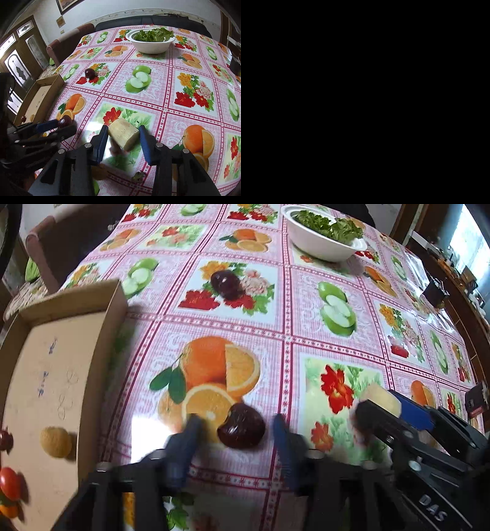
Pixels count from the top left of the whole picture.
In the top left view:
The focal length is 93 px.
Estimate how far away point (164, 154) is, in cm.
6.3
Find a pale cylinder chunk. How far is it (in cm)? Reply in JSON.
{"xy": [123, 134], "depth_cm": 10.5}
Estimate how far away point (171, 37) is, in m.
0.19
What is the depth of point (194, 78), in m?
0.16
